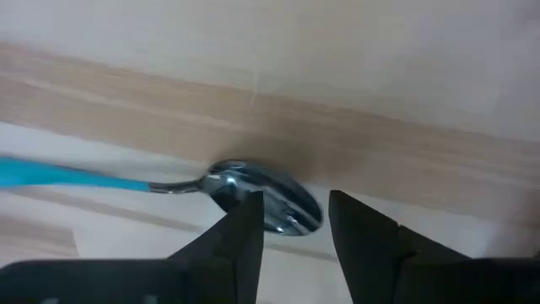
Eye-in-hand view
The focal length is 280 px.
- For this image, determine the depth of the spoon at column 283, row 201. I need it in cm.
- about 10.9 cm
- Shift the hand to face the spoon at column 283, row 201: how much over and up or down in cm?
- 0.6 cm left, 0.0 cm down
